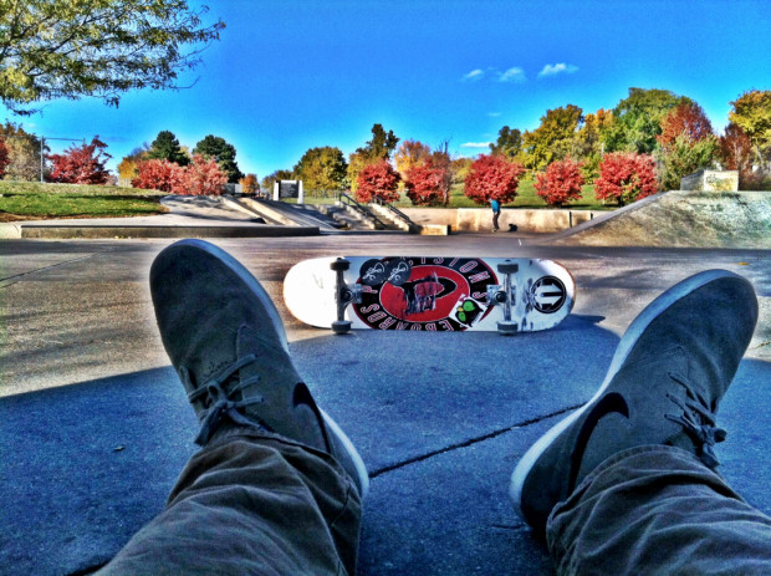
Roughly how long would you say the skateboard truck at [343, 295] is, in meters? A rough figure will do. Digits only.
0.2
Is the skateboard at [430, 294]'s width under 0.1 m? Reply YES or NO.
NO
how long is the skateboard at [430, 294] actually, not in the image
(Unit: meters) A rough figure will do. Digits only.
0.8
